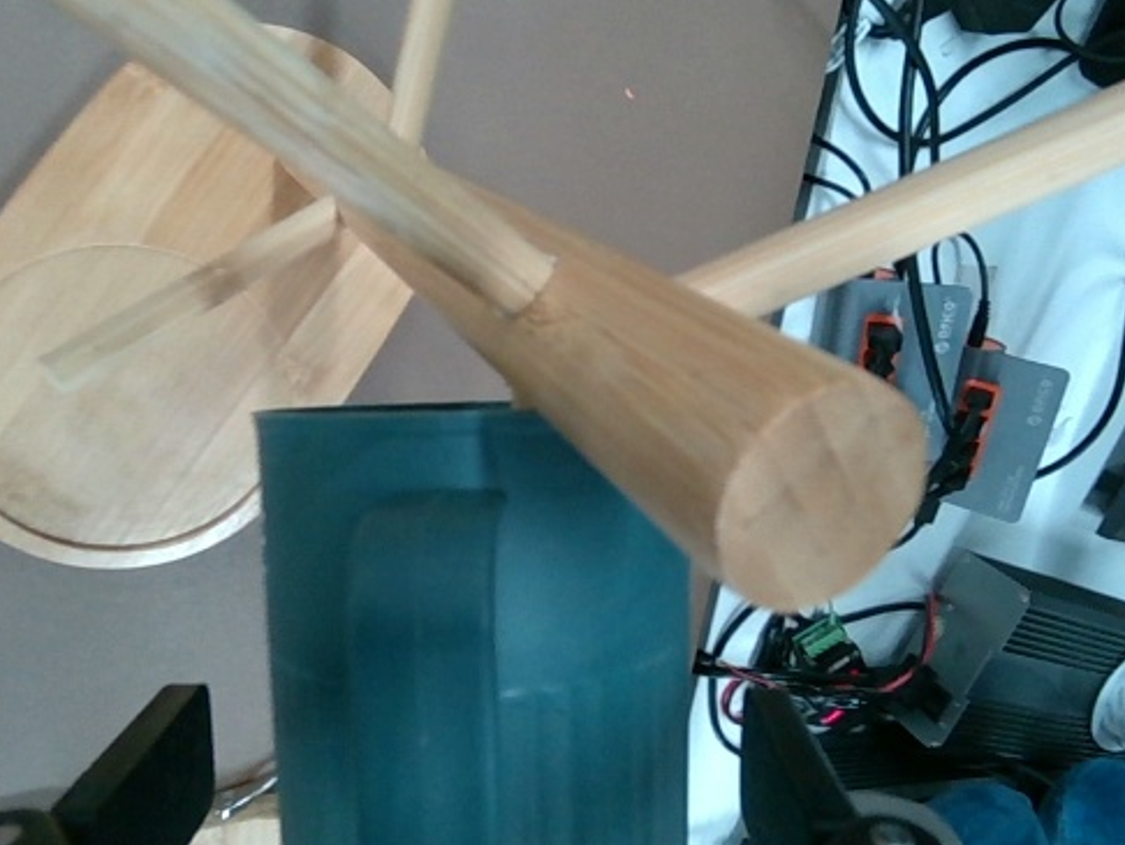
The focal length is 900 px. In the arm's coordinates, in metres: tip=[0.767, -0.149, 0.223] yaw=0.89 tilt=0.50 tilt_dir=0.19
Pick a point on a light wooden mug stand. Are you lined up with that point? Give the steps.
Light wooden mug stand: pixel (480, 278)
Where the gripper would land: (476, 740)
Offset right in the image ≈ -0.001 m
Offset up in the image ≈ 0.092 m
Image right, in the arm's axes = (cos(yaw), sin(yaw)) = (cos(0.89), sin(0.89)) = (0.629, 0.777)
Image up, in the arm's axes = (-sin(yaw), cos(yaw)) = (-0.777, 0.629)
Move = offset right × image right + offset up × image up = -0.001 × (0.629, 0.777) + 0.092 × (-0.777, 0.629) = (-0.072, 0.057) m
New position = tip + move = (0.767, -0.149) + (-0.072, 0.057) = (0.695, -0.092) m
Distance to move = √((-0.072)² + 0.057²) = 0.092 m
Lined up (within 0.02 m)? 0.092 ≥ 0.02, so no
